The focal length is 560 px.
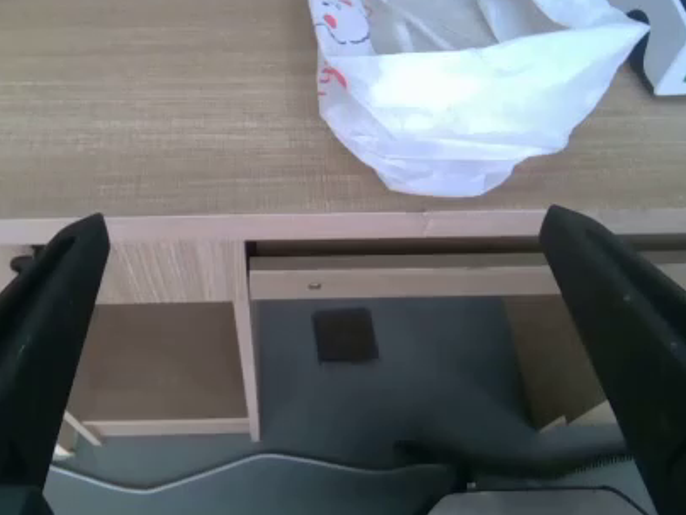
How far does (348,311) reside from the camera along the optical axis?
112.8 centimetres

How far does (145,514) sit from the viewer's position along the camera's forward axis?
2.872 ft

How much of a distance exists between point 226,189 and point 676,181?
31.2cm

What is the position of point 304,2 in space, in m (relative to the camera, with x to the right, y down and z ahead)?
(-0.033, -0.221, 0.484)

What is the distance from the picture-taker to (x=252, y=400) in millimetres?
771

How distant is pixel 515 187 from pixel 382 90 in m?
0.128

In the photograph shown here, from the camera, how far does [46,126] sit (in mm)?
377

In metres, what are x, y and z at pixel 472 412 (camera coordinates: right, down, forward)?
(0.231, 0.280, 1.044)

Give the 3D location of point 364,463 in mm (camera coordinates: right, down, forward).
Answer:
(35, 354, 970)

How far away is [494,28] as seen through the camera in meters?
0.476

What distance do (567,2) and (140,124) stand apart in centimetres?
33.0

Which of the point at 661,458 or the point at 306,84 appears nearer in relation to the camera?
the point at 661,458

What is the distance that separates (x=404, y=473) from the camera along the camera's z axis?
3.189ft

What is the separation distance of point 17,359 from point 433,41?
44.7cm

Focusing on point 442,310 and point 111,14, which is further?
point 442,310

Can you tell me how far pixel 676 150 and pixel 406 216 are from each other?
21.4cm

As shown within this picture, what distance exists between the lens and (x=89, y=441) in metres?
0.921

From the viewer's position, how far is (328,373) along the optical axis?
1045 millimetres

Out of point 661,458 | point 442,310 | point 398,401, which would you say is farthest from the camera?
point 442,310

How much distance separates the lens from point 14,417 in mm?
77

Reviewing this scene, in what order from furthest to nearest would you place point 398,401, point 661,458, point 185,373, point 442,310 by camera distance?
1. point 442,310
2. point 398,401
3. point 185,373
4. point 661,458

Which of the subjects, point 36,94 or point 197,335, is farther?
point 197,335

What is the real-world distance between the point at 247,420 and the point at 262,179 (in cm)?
63.4
